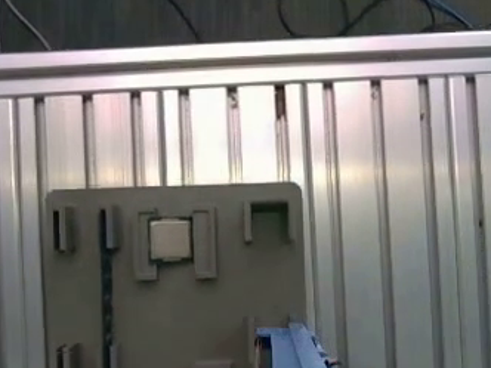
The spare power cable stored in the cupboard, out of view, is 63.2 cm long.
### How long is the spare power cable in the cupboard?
The spare power cable in the cupboard is 63.2 cm long.

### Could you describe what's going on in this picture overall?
A grey plate with raised brackets sits on a grooved, silvery metal surface, and a small, pale, squarish part rests between two of the brackets. A blue piece pokes in near the bottom. Some cables lie on a dark area beyond the edge of the metal surface.

### The small square chip at x=166, y=240: how wide in inches?
1.2 in

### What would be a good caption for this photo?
A grey bracketed plate holding a small square part on a grooved metal work surface.

